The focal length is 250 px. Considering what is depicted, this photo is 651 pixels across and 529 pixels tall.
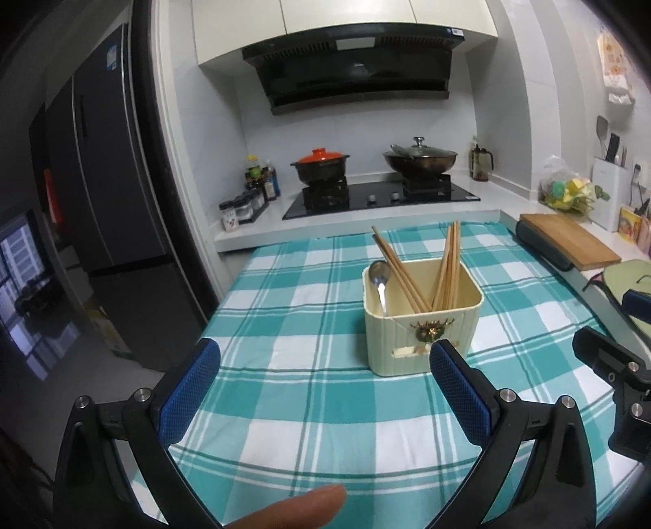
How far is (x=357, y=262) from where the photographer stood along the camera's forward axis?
655 mm

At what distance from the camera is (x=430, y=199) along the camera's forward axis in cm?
84.4

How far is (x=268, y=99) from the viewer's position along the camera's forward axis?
982mm

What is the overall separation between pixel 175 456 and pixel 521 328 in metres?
0.617

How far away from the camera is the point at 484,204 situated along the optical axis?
0.749m

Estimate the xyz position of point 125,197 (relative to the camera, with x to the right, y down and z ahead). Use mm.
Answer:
(-771, -282, 723)

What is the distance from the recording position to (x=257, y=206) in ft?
3.400

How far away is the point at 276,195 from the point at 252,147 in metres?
0.311

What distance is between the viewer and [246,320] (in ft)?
1.708

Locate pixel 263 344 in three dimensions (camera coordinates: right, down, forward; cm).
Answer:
(-11.1, 14.1, 44.8)

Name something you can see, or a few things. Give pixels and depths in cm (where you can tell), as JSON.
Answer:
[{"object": "orange-lidded pot", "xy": [319, 164], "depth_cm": 91.8}, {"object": "wooden cutting board", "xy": [570, 240]}, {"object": "teal checked tablecloth", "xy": [310, 309], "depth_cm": 52.2}, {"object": "wok", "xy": [419, 156], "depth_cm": 80.6}, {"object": "metal spoon", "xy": [379, 280], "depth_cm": 38.6}, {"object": "cream utensil box", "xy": [424, 337], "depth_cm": 29.4}]

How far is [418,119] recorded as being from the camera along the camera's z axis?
105.9 centimetres

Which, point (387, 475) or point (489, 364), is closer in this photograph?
point (387, 475)

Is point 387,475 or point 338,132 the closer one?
point 387,475

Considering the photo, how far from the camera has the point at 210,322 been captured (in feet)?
1.745

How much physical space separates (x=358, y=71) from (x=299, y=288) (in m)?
0.972

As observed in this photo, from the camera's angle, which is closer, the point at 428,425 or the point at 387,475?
the point at 387,475

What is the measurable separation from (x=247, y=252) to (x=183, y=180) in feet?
1.136
